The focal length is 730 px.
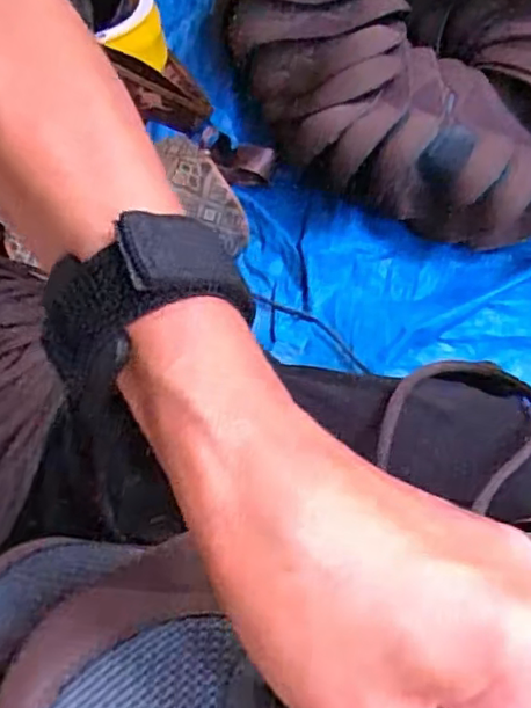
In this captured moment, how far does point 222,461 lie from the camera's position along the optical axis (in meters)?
0.17

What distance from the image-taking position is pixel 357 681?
0.16 metres

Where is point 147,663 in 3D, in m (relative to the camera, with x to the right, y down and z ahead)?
(-0.032, 0.087, 0.226)

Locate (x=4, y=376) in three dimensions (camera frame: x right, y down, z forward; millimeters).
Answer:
(-111, 8, 330)

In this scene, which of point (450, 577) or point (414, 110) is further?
point (414, 110)

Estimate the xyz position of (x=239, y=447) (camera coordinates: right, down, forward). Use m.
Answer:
(-0.005, 0.021, 0.170)

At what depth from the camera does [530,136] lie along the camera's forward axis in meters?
0.71

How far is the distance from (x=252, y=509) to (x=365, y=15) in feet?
2.35

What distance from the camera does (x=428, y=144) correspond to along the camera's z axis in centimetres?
72.1

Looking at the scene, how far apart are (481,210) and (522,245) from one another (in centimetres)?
6.1

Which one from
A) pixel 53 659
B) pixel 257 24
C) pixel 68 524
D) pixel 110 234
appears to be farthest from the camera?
pixel 257 24

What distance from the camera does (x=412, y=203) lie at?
754mm

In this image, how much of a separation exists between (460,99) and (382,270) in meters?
0.20

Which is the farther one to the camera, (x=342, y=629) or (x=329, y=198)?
(x=329, y=198)

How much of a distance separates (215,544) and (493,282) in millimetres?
632

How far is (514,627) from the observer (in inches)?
6.34

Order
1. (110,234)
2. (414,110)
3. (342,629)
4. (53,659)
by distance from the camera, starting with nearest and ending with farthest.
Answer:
1. (342,629)
2. (110,234)
3. (53,659)
4. (414,110)

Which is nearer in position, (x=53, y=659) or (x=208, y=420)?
(x=208, y=420)

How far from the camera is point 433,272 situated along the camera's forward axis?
0.77 meters

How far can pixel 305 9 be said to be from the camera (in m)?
0.77

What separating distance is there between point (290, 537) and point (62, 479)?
0.597 feet

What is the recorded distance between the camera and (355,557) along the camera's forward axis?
16.2cm

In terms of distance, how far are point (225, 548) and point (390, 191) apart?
63.9cm
